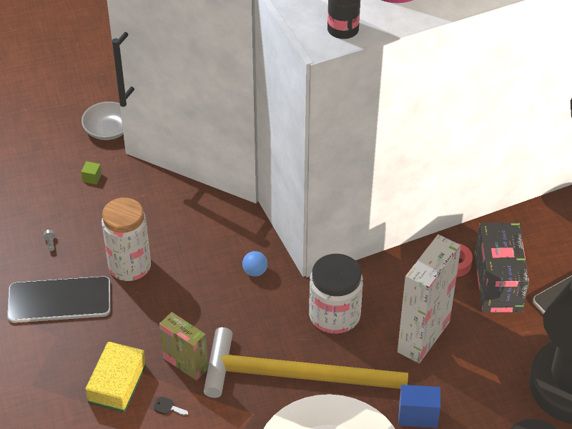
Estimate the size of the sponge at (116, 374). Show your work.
Real span ≈ 9.6 cm
Edges: (102, 406), (129, 346)
Apparent span = √((129 - 102)² + (406 - 346)²) = 66 px
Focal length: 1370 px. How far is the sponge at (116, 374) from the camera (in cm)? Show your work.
Depth = focal length × real span / apparent span = 1370 × 9.6 / 66 = 199.3 cm
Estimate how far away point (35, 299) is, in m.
2.13
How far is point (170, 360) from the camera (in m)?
2.05
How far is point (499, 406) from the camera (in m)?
2.01
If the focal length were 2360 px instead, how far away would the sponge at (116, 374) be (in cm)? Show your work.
Depth = focal length × real span / apparent span = 2360 × 9.6 / 66 = 343.3 cm
